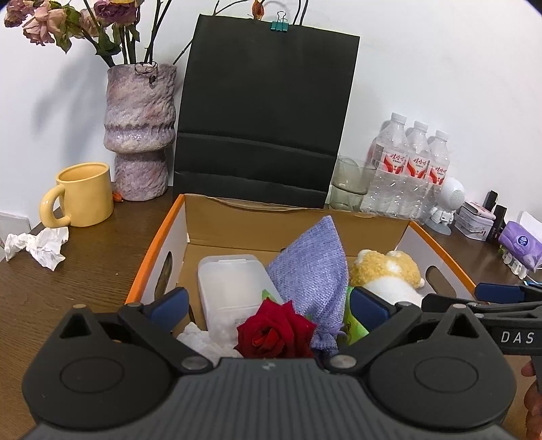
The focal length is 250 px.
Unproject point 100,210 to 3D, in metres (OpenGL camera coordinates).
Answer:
(-0.260, 0.026, -0.328)

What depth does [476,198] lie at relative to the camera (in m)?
0.556

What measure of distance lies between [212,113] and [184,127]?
4.9cm

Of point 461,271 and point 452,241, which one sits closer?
point 461,271

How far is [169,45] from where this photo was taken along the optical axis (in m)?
0.365

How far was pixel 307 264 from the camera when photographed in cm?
21.9

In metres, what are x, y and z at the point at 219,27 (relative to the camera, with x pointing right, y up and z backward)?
(-0.075, 0.299, -0.287)

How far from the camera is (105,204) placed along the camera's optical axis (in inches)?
13.18

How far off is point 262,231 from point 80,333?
0.875ft

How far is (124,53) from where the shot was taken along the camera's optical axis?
0.892 ft

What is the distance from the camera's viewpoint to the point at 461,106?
42.7 centimetres

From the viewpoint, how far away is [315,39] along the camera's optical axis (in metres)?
0.295

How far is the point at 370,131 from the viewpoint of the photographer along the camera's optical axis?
1.560 feet

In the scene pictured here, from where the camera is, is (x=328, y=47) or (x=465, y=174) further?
(x=465, y=174)

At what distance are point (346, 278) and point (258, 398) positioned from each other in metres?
0.164

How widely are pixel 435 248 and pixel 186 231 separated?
1.075 feet

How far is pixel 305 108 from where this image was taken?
0.345 meters

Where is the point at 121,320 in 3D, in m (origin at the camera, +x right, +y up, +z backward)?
(-0.055, -0.034, -0.078)

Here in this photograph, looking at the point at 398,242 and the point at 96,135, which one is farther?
the point at 96,135

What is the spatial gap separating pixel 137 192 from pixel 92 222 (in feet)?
0.346

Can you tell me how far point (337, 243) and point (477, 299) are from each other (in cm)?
17.0

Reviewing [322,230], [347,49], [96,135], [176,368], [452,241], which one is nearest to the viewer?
[176,368]

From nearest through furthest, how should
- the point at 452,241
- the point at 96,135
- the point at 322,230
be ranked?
the point at 322,230, the point at 96,135, the point at 452,241
